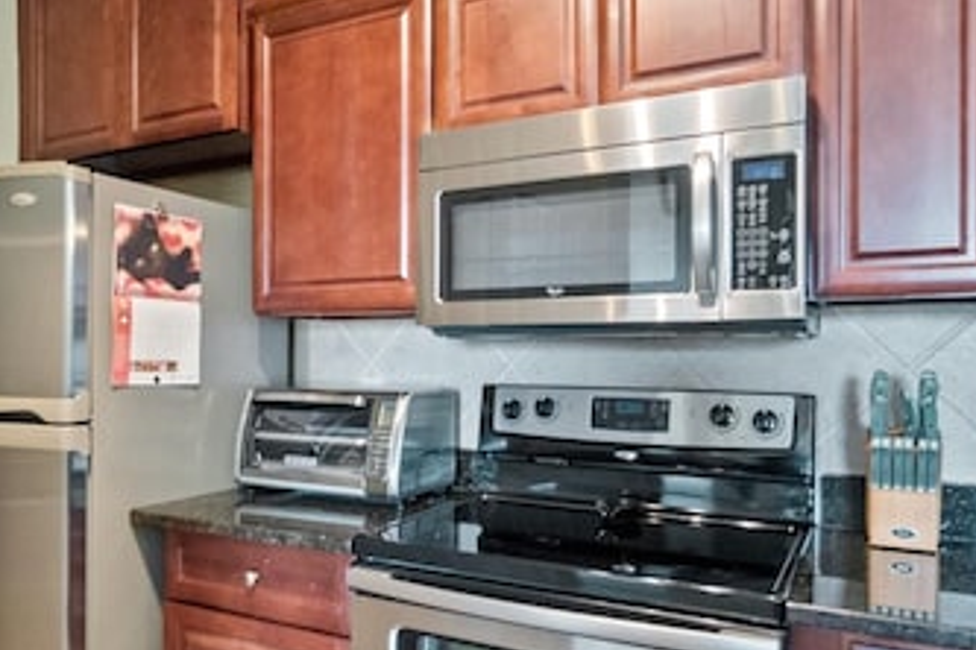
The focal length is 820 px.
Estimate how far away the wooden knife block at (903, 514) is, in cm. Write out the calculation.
Endpoints: (865, 518), (941, 518)
Physical span ≈ 13.9 cm
Span in the image = 941 − 865 = 76 px
Depth = focal length × physical span ÷ span in the image = 820 × 13.9 ÷ 76 = 150.0 cm
